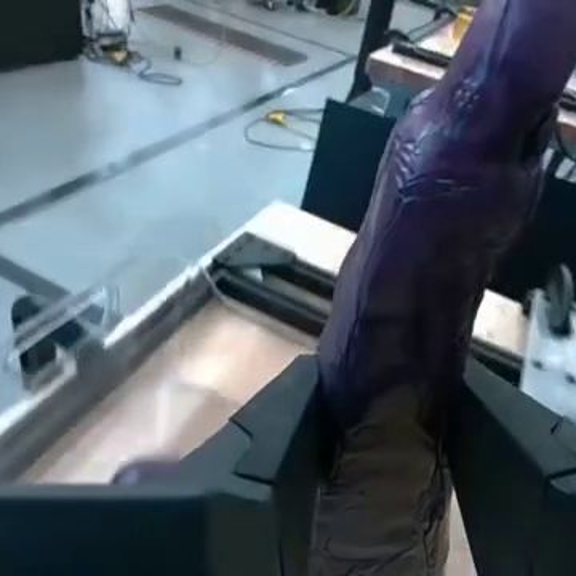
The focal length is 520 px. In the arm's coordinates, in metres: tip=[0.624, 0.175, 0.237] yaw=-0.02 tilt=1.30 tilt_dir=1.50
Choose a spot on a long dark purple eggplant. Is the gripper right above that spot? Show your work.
Long dark purple eggplant: pixel (437, 240)
Spot straight below the gripper: (384, 382)
Gap right in the image ~ -0.003 m
Gap up in the image ~ -0.010 m (as if seen from straight overhead; perspective puts the point's pixel above the landing spot)
Image right, in the arm's axes = (cos(yaw), sin(yaw)) = (cos(-0.02), sin(-0.02)) = (1.000, -0.020)
Image up, in the arm's axes = (-sin(yaw), cos(yaw)) = (0.020, 1.000)
Move = gap right * image right + gap up * image up = -0.003 * (1.000, -0.020) + (-0.010) * (0.020, 1.000) = (-0.003, -0.010) m
Goal = tip + move = (0.624, 0.175) + (-0.003, -0.010) = (0.621, 0.165) m
Distance to move = sqrt((-0.003)**2 + (-0.010)**2) = 0.010 m
Lined up (within 0.02 m)? 0.010 < 0.02, so yes
